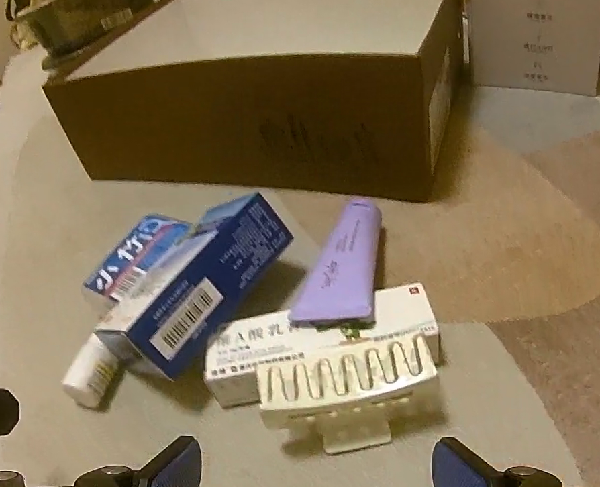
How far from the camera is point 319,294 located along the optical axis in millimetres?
269

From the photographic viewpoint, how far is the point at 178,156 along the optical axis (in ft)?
1.366

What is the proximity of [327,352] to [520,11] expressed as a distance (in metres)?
0.374

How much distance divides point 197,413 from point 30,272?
23.9 centimetres

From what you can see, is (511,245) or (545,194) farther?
(545,194)

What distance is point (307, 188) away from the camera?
0.391 m

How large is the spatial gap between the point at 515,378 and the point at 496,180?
0.172 m

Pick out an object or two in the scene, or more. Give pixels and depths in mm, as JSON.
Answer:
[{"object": "blue medicine box", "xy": [198, 291], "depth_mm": 266}, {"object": "cream clip", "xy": [349, 391], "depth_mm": 219}, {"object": "flat blue packet", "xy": [134, 258], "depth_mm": 331}, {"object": "purple tube", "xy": [341, 271], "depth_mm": 277}, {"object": "open brown box", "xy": [265, 129], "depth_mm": 362}, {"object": "white bottle", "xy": [90, 375], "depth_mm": 277}]

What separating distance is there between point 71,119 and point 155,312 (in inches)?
10.71

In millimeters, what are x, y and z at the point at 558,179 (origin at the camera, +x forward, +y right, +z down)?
(353, 199, -56)

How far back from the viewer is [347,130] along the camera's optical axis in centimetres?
33.8

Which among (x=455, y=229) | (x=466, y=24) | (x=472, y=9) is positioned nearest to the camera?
(x=455, y=229)

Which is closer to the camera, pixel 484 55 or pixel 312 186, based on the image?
pixel 312 186

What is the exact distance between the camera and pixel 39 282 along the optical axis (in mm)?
389

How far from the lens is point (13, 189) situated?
527 mm

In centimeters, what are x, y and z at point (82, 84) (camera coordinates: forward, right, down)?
(38.8, -18.4, -14.2)

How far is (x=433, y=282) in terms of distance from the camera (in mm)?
305

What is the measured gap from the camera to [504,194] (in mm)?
350
